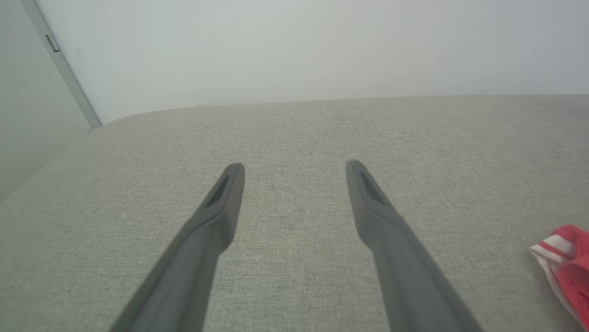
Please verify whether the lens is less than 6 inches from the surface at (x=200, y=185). No
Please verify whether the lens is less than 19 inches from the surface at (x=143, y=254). Yes
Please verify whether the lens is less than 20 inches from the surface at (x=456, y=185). Yes
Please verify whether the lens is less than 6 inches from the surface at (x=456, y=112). No
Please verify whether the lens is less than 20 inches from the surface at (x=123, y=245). Yes
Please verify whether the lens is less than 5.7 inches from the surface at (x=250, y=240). No
